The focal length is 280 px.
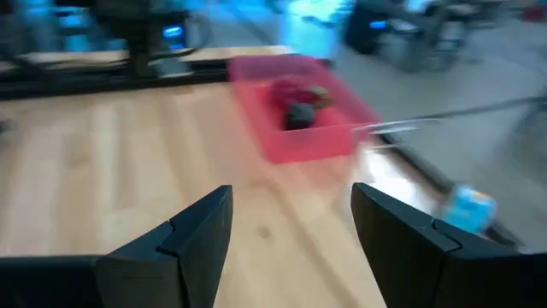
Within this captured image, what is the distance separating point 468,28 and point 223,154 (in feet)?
12.36

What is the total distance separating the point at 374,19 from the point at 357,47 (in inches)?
13.82

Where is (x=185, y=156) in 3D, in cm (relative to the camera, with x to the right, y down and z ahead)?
(-12.6, 0.7, 40.8)

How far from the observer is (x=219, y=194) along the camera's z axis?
9.6 cm

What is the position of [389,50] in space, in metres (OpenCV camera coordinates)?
(1.443, -1.249, 3.415)

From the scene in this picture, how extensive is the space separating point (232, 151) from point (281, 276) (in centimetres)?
20.4

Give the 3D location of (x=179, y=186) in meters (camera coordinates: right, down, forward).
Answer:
(-0.122, 0.044, 0.365)

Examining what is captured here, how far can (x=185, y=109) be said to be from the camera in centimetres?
50.1

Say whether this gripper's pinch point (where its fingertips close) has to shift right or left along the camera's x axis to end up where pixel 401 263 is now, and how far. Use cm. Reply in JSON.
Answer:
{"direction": "right", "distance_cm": 2.4}

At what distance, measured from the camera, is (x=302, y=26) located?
397.3 centimetres

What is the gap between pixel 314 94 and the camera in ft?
1.62

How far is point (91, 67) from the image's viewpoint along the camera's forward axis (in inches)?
20.99

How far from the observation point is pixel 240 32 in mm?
3397

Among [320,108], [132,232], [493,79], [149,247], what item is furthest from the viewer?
[493,79]

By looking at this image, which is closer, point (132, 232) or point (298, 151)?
point (132, 232)

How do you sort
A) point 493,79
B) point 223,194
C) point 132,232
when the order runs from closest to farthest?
1. point 223,194
2. point 132,232
3. point 493,79

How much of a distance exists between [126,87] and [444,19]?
3371 mm

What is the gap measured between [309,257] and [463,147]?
2275 mm

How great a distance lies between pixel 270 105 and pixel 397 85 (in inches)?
105.80

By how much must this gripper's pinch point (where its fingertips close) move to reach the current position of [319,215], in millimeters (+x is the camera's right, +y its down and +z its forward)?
(50, 62, 251)

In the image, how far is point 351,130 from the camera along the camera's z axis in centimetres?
41.9

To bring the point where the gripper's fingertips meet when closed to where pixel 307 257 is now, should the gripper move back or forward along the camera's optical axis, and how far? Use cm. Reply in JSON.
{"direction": "forward", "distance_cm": 20.3}

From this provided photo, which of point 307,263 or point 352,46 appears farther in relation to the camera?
point 352,46

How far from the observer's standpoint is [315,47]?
3.35 meters

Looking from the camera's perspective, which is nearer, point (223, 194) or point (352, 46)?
point (223, 194)

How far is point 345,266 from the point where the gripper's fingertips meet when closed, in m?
0.24

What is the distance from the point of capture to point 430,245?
0.06 m
